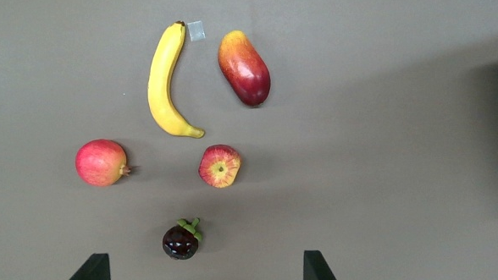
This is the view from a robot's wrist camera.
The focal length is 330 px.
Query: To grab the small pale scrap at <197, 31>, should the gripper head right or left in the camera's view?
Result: left
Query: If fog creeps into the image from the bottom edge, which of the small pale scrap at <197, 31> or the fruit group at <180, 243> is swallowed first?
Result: the fruit group
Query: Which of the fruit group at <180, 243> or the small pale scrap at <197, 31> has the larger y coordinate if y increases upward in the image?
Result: the small pale scrap
